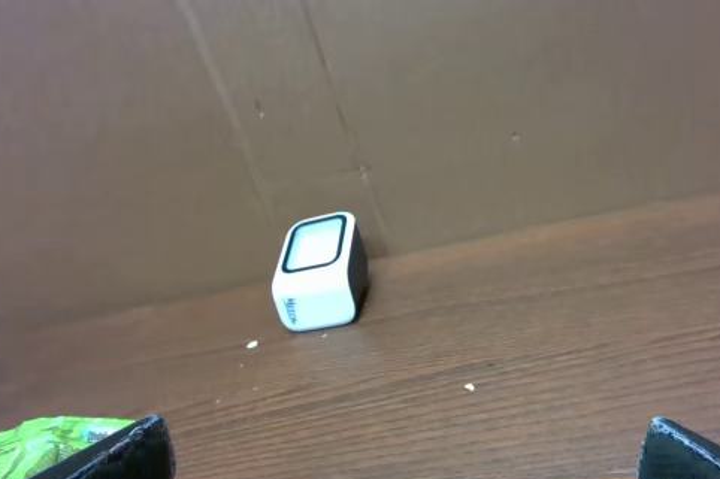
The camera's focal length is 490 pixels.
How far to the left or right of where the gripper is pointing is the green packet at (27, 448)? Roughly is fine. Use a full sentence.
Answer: The arm's lateral step to align the jaws with the green packet at (27, 448) is 12 in to the left.
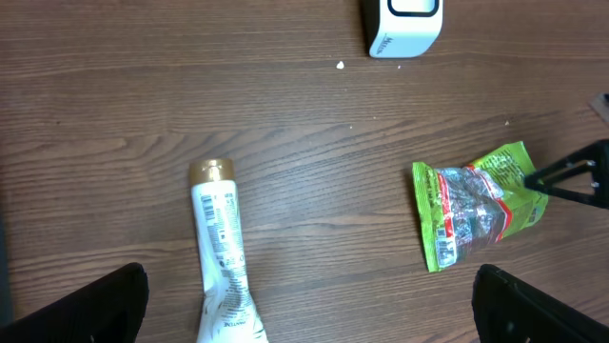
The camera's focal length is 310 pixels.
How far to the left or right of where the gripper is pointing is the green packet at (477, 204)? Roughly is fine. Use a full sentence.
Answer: The arm's lateral step to align the jaws with the green packet at (477, 204) is 8 in to the right.
